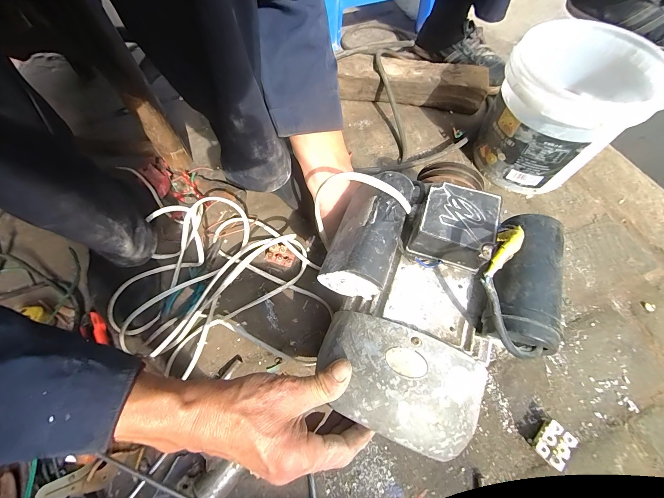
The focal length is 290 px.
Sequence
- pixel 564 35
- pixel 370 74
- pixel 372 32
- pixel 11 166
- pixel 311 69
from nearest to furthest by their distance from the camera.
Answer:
1. pixel 11 166
2. pixel 311 69
3. pixel 564 35
4. pixel 370 74
5. pixel 372 32

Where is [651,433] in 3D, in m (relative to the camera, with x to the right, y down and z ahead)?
(0.413, 0.238, 0.371)

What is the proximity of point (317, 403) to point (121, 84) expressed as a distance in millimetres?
514

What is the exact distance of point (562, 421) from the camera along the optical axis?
37.8 centimetres

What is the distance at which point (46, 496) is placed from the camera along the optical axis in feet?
1.097

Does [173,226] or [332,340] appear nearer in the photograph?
[332,340]

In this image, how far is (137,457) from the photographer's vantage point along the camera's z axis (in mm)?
363

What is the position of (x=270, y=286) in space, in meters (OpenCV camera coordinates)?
(-0.101, 0.062, 0.471)

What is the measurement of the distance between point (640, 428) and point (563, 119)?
420 millimetres

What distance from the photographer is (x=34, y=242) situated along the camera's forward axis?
1.717ft

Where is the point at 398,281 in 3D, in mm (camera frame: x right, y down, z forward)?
(67, 33, 287)

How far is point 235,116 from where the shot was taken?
274 millimetres

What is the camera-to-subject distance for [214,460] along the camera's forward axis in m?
0.344

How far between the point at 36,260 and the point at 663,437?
3.253 ft

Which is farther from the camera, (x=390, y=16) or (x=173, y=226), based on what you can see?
(x=390, y=16)

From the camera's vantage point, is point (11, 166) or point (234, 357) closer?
point (11, 166)

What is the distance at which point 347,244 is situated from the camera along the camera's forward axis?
281 mm

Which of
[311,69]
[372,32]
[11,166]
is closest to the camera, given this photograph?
[11,166]

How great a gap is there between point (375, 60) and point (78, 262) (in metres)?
0.698

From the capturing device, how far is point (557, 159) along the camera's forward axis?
453mm

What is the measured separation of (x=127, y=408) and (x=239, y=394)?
0.239 ft

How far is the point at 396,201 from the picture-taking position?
0.280m

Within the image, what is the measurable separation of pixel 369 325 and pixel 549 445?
29.7cm
